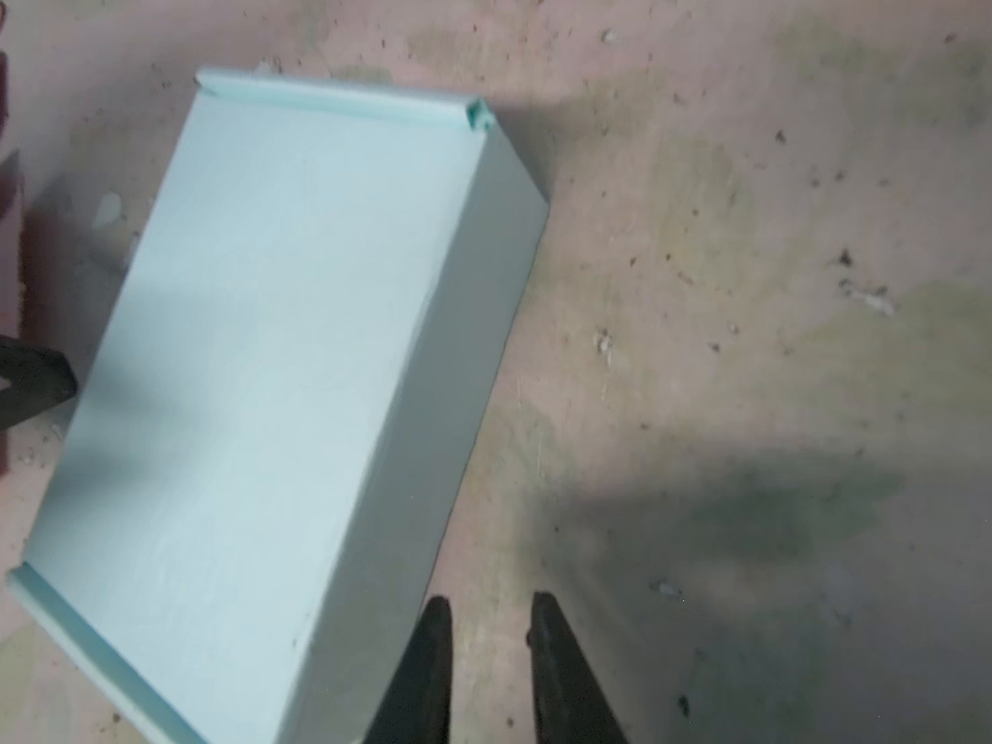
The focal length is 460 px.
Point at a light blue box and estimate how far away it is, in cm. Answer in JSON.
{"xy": [233, 548], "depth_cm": 10.6}
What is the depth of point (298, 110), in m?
0.125
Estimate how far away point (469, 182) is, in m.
0.102
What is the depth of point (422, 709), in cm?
6.6
